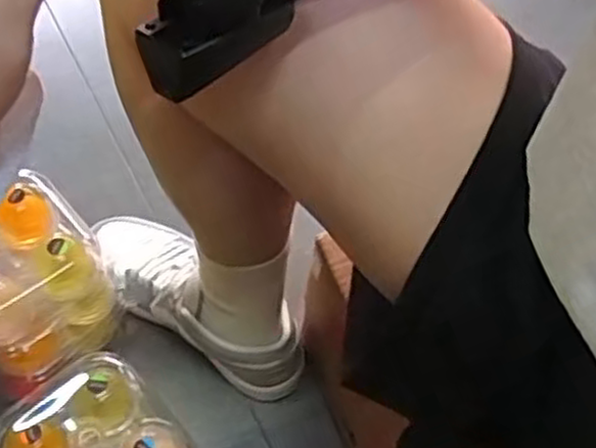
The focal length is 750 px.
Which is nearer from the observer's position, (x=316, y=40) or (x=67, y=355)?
(x=316, y=40)

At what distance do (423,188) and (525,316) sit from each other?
9.2 centimetres

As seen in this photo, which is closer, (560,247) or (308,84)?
(560,247)

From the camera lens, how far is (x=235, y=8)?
32.0 cm

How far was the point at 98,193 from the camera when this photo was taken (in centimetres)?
81.5

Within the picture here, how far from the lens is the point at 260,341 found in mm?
635

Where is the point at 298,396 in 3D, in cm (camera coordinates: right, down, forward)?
(0.0, 16.3, 70.0)

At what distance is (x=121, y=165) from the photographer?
0.839 m

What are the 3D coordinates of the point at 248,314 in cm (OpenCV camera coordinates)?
(-4.1, 7.4, 61.0)

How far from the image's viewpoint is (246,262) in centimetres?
56.0

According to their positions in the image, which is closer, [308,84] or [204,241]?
[308,84]

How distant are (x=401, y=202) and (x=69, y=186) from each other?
0.493m

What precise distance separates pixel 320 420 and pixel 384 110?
0.381 metres

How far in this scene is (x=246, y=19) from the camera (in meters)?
0.327

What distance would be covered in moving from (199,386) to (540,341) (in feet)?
1.210

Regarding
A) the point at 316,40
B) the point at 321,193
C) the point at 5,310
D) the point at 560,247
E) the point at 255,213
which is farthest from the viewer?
the point at 5,310

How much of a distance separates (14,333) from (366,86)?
372 mm

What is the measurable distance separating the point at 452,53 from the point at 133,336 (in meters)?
0.454

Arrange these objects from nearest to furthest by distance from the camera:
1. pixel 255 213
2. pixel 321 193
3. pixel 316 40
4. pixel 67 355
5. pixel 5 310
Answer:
pixel 316 40 < pixel 321 193 < pixel 255 213 < pixel 5 310 < pixel 67 355

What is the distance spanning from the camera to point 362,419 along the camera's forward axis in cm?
61.4

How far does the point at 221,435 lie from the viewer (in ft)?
2.220

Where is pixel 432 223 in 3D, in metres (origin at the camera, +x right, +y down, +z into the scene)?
(0.075, 0.000, 0.425)

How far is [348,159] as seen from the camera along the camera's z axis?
40.7 cm
